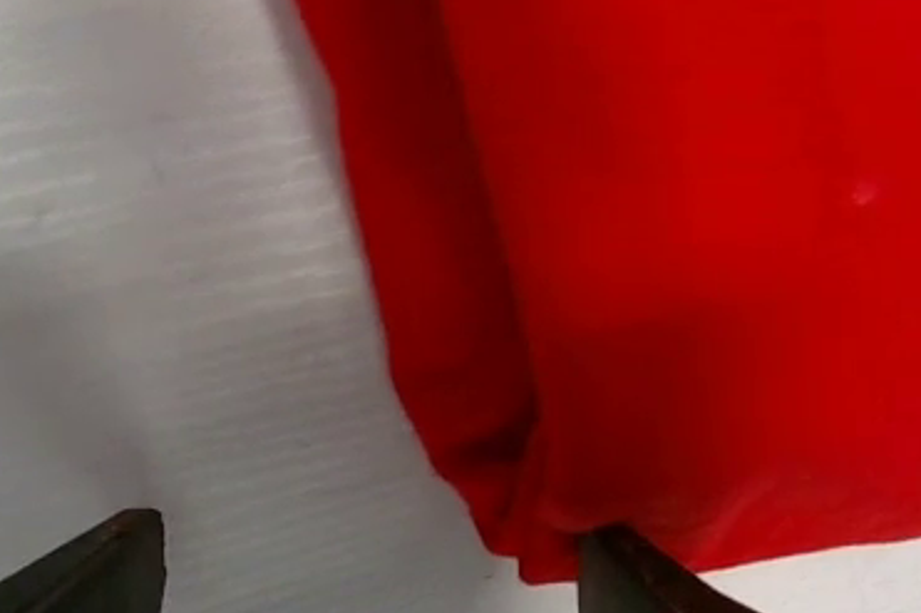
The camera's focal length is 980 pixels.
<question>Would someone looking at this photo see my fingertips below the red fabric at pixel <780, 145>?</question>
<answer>Yes.</answer>
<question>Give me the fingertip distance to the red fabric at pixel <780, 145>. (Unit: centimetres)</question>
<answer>7.9 cm away.</answer>
